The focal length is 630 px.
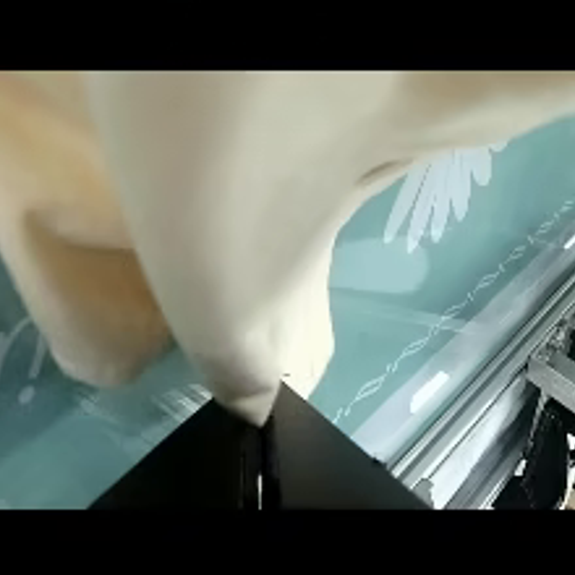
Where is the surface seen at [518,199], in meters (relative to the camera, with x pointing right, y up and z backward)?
(0.121, 0.046, -0.333)

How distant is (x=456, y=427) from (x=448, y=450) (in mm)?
18

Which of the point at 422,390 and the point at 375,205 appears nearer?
the point at 375,205

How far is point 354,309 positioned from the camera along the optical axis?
0.24m

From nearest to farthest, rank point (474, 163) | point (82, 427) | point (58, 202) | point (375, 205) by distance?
1. point (58, 202)
2. point (82, 427)
3. point (375, 205)
4. point (474, 163)

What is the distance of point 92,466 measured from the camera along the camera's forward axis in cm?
16.4

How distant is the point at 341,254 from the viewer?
22.0cm

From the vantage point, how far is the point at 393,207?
23.6 cm

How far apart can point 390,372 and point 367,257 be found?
0.250 feet

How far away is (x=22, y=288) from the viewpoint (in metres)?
0.13

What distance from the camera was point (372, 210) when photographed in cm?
22.5

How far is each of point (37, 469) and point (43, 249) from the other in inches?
2.26

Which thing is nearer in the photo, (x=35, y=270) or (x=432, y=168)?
(x=35, y=270)

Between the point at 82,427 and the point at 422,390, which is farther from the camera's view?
the point at 422,390

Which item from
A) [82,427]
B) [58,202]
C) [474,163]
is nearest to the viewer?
[58,202]

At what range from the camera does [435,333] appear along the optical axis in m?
0.31

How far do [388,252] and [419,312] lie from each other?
55 millimetres

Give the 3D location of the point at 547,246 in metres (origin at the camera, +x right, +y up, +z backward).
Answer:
(0.165, 0.026, -0.403)

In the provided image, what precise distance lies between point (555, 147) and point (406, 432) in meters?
0.17

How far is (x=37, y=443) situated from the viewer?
0.15 metres

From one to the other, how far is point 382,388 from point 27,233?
19.8cm

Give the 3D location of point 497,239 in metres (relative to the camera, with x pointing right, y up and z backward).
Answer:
(0.109, 0.025, -0.331)

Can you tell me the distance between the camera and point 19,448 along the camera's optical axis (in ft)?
0.47
